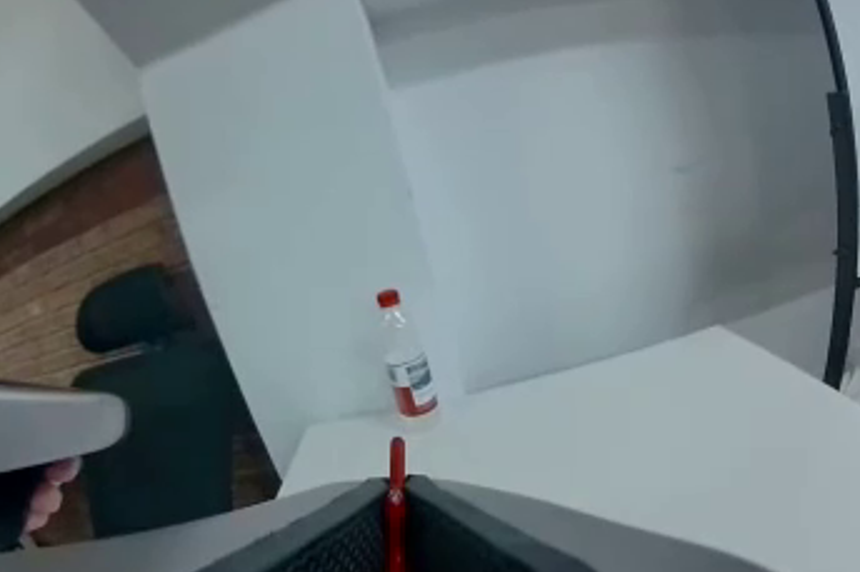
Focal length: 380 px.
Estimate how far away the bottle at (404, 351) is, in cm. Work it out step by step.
Real span ≈ 18.9 cm
Endpoints: (390, 289), (420, 416)
Span in pixels = √((420 - 390)² + (416 - 289)²) = 130 px
Depth = focal length · real span / span in pixels = 380 · 18.9 / 130 = 55.2 cm
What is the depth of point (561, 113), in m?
0.602
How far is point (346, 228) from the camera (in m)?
0.555
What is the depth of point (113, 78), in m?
0.564
